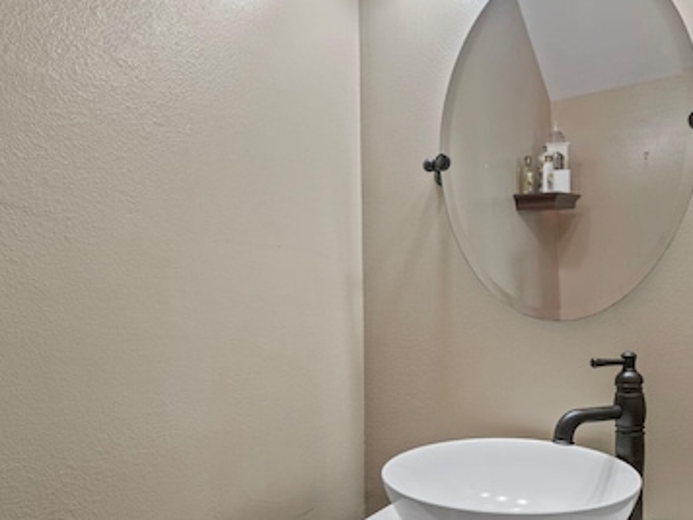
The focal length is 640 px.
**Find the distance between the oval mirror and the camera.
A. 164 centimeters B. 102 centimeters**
B

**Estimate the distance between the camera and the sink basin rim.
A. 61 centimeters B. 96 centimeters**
B

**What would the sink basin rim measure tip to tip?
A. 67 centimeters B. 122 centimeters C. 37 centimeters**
C

